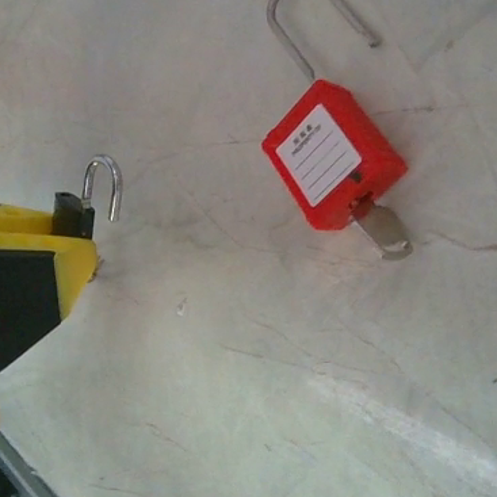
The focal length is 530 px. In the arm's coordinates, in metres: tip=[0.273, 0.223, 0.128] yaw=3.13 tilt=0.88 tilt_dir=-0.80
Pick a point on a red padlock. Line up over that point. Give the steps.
Red padlock: at (332, 155)
Where the gripper would land: (474, 323)
Error right in the picture ≈ -0.040 m
Error up in the picture ≈ 0.061 m
Picture right, in the arm's axes = (cos(yaw), sin(yaw)) = (cos(3.13), sin(3.13)) = (-1.000, 0.012)
Picture up, in the arm's axes = (-sin(yaw), cos(yaw)) = (-0.012, -1.000)
Move = error right × picture right + error up × picture up = -0.040 × (-1.000, 0.012) + 0.061 × (-0.012, -1.000) = (0.039, -0.061) m
New position = tip + move = (0.273, 0.223) + (0.039, -0.061) = (0.312, 0.162) m
Distance to move = √(0.039² + (-0.061)²) = 0.072 m
Lined up before the move (within 0.02 m)? 0.072 ≥ 0.02, so no
